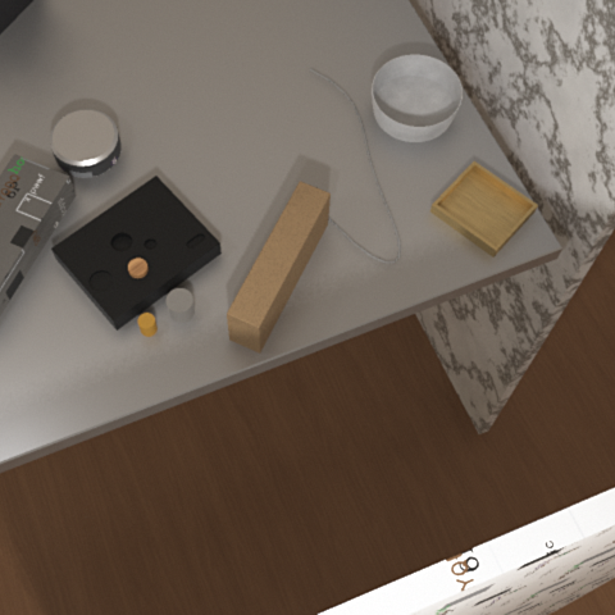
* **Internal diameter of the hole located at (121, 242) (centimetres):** 2.5
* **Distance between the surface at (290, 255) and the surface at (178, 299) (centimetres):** 13.9
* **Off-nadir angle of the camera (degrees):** 25
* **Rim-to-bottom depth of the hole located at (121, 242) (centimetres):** 0.9
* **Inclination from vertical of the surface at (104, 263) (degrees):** 89
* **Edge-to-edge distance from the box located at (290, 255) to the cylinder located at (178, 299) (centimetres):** 5.2
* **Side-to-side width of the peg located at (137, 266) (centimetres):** 2.3
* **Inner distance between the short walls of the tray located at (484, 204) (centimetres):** 8.7
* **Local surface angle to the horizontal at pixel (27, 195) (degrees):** 0
